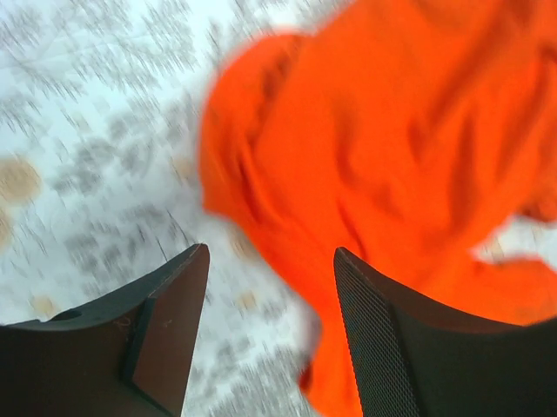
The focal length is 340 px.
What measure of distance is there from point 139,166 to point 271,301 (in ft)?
0.45

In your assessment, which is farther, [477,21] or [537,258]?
[537,258]

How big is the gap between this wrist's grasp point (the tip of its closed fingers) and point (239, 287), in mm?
115

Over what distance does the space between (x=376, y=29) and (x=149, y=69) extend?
14.3cm

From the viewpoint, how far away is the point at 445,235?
0.819ft

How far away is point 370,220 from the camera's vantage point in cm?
24.4

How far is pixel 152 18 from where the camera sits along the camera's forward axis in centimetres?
20.3

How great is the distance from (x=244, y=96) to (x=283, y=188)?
65 mm

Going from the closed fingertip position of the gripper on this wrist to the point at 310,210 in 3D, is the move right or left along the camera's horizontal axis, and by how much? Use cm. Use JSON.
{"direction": "right", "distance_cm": 2.9}

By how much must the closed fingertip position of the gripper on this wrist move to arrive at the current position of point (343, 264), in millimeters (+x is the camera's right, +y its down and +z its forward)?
(28, 2, -22)

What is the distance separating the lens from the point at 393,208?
240mm

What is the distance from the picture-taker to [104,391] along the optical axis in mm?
64

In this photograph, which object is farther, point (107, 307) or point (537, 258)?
point (537, 258)

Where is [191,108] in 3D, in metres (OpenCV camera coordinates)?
(-0.052, -0.067, 0.219)

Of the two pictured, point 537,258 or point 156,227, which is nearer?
point 156,227

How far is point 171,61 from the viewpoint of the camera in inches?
8.30

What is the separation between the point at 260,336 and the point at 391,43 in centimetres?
22.9

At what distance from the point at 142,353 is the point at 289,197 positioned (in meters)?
0.17

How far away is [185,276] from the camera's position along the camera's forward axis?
114 millimetres

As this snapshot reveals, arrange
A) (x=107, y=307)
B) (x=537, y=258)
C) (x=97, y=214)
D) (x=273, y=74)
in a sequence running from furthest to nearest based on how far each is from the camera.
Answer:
(x=537, y=258)
(x=97, y=214)
(x=273, y=74)
(x=107, y=307)

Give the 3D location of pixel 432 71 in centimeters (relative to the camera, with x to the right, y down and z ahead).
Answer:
(10.6, -9.2, 22.2)

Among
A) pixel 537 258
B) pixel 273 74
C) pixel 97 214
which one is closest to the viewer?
pixel 273 74

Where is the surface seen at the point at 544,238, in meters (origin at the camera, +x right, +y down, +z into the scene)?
(0.235, 0.023, 0.290)

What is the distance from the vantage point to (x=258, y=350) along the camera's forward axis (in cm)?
27.2

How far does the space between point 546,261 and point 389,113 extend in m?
0.20

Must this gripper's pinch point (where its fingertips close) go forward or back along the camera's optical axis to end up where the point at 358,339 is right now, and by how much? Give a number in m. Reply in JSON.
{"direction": "back", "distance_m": 0.044}

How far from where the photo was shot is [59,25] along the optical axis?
0.20m
